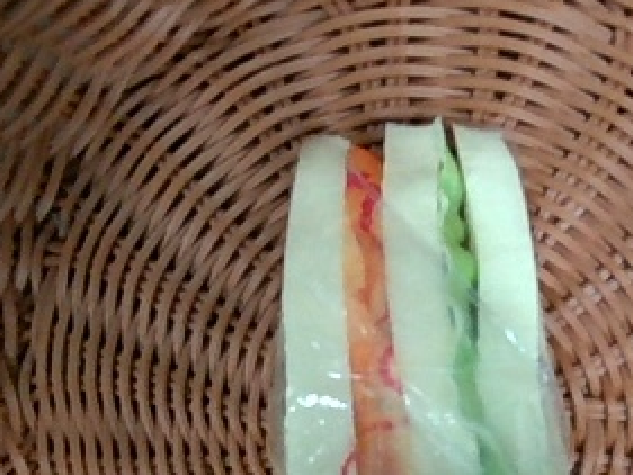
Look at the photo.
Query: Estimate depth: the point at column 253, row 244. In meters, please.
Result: 0.220m
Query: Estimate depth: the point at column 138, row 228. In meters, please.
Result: 0.226m
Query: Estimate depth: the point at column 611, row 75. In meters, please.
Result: 0.202m
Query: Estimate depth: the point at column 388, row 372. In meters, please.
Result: 0.159m
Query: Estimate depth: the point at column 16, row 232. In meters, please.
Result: 0.230m
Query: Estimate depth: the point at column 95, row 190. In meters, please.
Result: 0.228m
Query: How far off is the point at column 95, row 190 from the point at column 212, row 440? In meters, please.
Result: 0.070m
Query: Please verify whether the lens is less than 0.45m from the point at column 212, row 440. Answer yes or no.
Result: Yes
